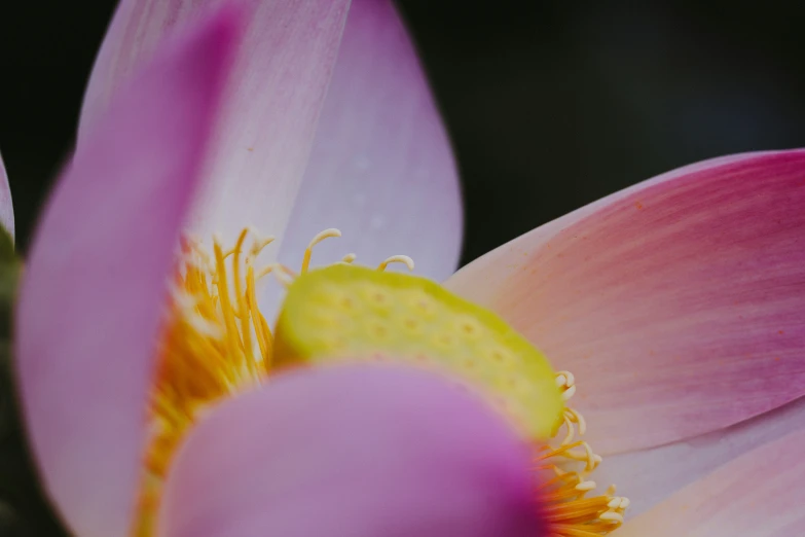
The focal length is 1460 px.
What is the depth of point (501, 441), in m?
0.12
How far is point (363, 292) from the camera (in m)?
0.17
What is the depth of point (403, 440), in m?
0.12
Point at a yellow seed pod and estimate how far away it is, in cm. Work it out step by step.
Position in the image: (416, 338)
Edge pixels: (287, 295), (558, 390)
Span in pixels = √((558 − 287)² + (390 − 295)²) = 287 px
Physical span ≈ 3.3 cm
Distance from the camera = focal length × physical span / span in pixels = 1460 × 3.3 / 287 = 16.8 cm
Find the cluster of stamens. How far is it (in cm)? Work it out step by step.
Position in the image: (211, 346)
Edge pixels: (134, 531), (266, 238)
Span in pixels = √((266 − 134)² + (531 − 238)²) = 321 px
Physical span ≈ 3.7 cm
Distance from the camera = focal length × physical span / span in pixels = 1460 × 3.7 / 321 = 16.8 cm
